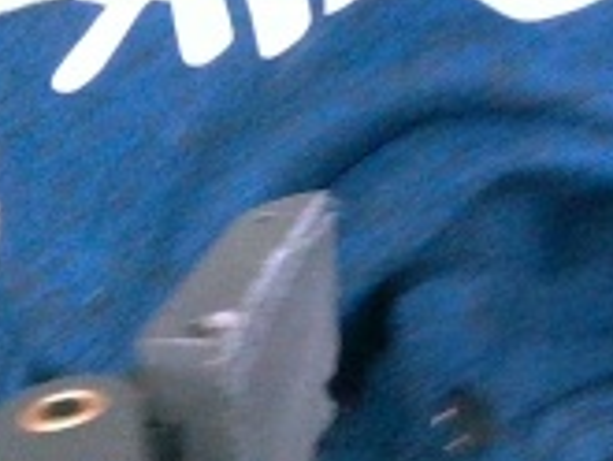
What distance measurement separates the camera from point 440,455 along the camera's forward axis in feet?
0.541

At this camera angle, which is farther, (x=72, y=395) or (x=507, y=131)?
(x=507, y=131)

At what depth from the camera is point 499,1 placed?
0.641 ft

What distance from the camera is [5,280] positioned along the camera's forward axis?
0.695 ft

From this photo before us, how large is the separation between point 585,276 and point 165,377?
5.01 inches

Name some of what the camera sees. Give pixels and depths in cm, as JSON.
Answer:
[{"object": "crumpled blue cloth", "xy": [581, 217], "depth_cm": 17.7}]

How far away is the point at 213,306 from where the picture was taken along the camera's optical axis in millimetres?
79

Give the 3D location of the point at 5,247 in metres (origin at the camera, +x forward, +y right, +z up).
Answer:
(0.216, -0.070, -0.004)

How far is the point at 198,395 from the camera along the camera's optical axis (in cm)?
7.3

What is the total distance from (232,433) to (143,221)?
13.6 centimetres

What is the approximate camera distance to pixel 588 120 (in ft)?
0.583

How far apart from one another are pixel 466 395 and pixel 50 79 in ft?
0.452

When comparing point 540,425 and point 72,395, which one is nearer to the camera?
point 72,395

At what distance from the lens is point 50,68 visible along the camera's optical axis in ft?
0.755

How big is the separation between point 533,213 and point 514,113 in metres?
0.024

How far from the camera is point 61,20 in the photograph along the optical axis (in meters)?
0.235

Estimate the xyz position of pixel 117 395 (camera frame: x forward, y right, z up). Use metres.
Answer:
(0.073, -0.015, -0.014)
